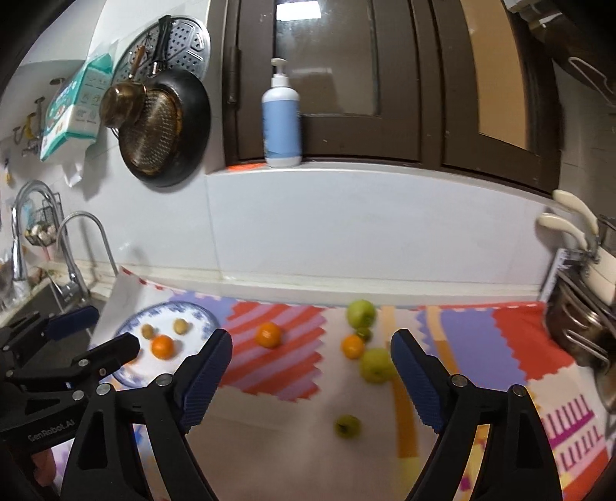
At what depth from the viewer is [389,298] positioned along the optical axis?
1.325 feet

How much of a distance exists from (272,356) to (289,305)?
11.8 cm

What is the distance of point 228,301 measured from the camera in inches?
17.31

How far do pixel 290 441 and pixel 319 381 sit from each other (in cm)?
9.5

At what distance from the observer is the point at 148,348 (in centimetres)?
31.9

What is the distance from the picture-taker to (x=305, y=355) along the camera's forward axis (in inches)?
13.20

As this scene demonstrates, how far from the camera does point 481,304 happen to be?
1.257ft

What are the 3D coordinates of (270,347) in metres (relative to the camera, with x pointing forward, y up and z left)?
(0.340, -0.124, 0.062)

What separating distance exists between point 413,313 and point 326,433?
0.263m

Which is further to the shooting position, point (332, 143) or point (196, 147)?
point (332, 143)

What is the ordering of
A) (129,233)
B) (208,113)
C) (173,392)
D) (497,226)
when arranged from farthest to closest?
(129,233), (497,226), (208,113), (173,392)

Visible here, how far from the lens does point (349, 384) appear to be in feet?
0.941

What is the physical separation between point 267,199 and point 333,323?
0.232 meters

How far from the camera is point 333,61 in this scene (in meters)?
0.309

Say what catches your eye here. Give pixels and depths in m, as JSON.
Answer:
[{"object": "mat", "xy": [462, 335], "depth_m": 0.342}]

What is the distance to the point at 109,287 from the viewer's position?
49.0cm

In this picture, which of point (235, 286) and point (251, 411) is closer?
point (251, 411)

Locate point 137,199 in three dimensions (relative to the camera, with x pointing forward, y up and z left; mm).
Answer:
(393, 140, 370)
